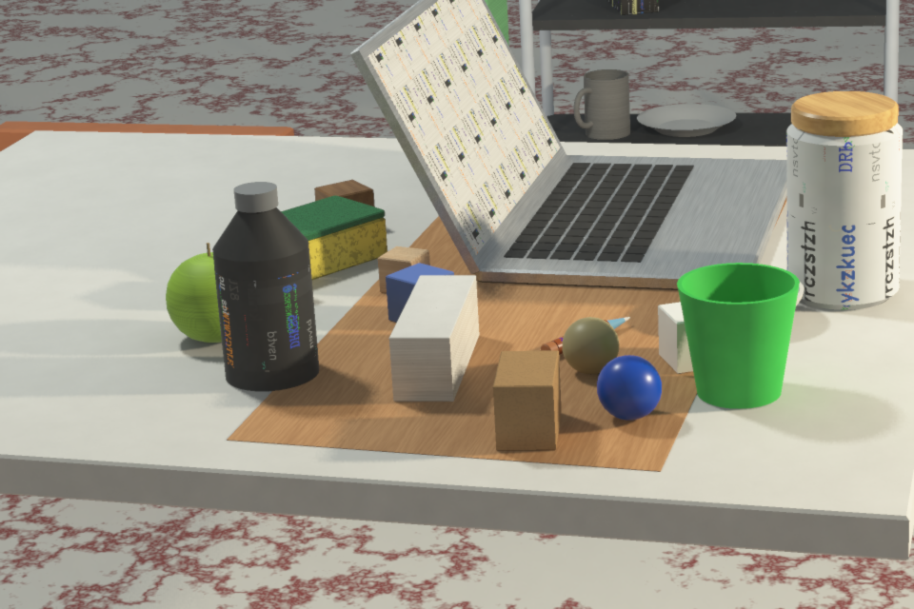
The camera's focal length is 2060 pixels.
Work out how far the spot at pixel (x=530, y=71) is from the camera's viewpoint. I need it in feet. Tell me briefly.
Approximately 11.3 ft.

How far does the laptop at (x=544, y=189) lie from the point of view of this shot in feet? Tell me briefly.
6.0 ft.

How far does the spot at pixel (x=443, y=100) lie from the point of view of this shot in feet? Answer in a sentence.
I'd estimate 5.6 ft.

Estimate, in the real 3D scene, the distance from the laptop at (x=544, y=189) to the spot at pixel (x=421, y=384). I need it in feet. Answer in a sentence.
I'd say 1.5 ft.

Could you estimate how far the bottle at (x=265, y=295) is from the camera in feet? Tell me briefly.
4.7 ft from the camera.

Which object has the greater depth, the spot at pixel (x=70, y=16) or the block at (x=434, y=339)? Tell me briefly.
The spot at pixel (x=70, y=16), by depth.

